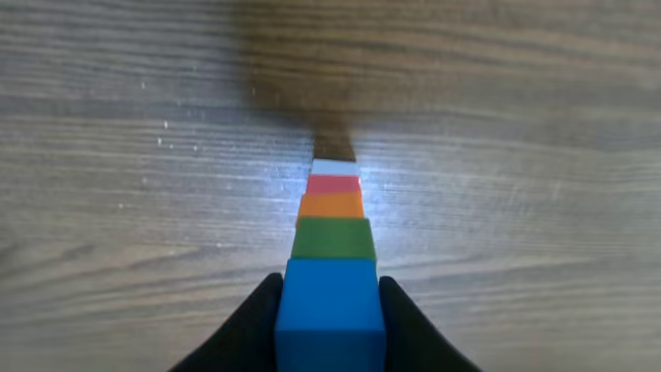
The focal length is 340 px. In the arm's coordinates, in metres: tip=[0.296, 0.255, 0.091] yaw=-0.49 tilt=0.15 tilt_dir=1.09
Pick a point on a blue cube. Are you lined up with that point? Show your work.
Blue cube: pixel (328, 323)
Where the gripper would land: (329, 293)
Offset right in the image ≈ 0.000 m
Offset up in the image ≈ 0.008 m, ignoring height (the point only appears below the landing spot because of the viewpoint)
Image right, in the arm's axes = (cos(yaw), sin(yaw)) = (cos(-0.49), sin(-0.49)) = (0.882, -0.471)
Image up, in the arm's axes = (-sin(yaw), cos(yaw)) = (0.471, 0.882)
Move = offset right × image right + offset up × image up = 0.000 × (0.882, -0.471) + 0.008 × (0.471, 0.882) = (0.004, 0.007) m
Goal = tip + move = (0.296, 0.255) + (0.004, 0.007) = (0.300, 0.262) m
Distance to move = √(0.004² + 0.007²) = 0.008 m
Lined up (within 0.02 m)? 0.008 < 0.02, so yes
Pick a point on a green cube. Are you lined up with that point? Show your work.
Green cube: pixel (332, 238)
Where the gripper would land: (329, 293)
Offset right in the image ≈ 0.001 m
Offset up in the image ≈ 0.011 m
Image right, in the arm's axes = (cos(yaw), sin(yaw)) = (cos(-0.49), sin(-0.49)) = (0.882, -0.471)
Image up, in the arm's axes = (-sin(yaw), cos(yaw)) = (0.471, 0.882)
Move = offset right × image right + offset up × image up = 0.001 × (0.882, -0.471) + 0.011 × (0.471, 0.882) = (0.006, 0.009) m
Goal = tip + move = (0.296, 0.255) + (0.006, 0.009) = (0.302, 0.264) m
Distance to move = √(0.006² + 0.009²) = 0.011 m
Lined up (within 0.02 m)? 0.011 < 0.02, so yes
